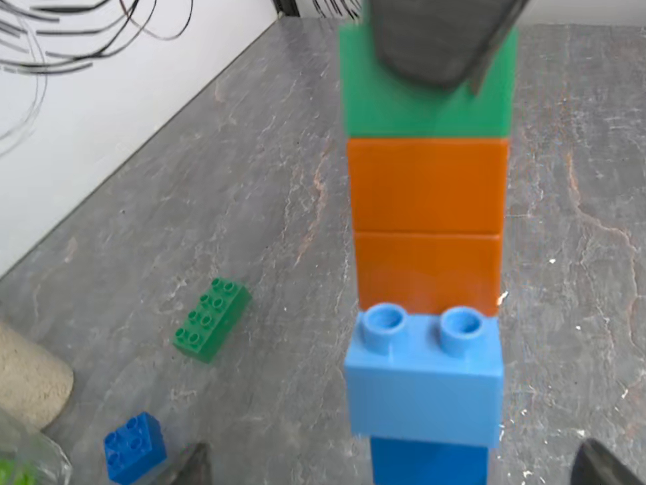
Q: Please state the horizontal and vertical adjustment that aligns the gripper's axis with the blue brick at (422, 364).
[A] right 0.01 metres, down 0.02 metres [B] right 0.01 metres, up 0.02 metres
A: [B] right 0.01 metres, up 0.02 metres
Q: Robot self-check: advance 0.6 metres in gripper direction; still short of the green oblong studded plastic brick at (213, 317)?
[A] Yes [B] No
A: [B] No
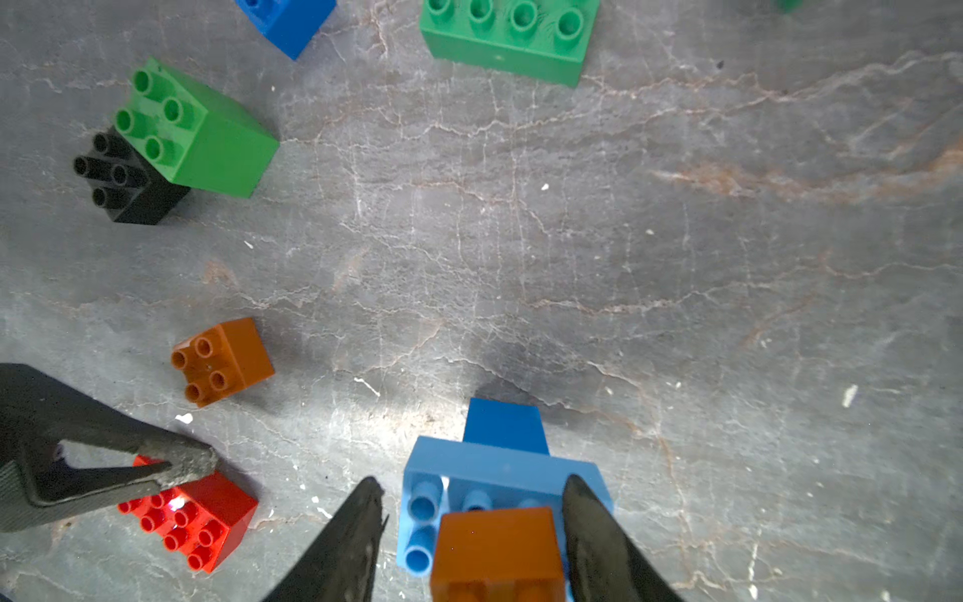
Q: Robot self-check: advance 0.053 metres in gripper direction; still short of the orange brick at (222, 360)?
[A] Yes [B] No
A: [A] Yes
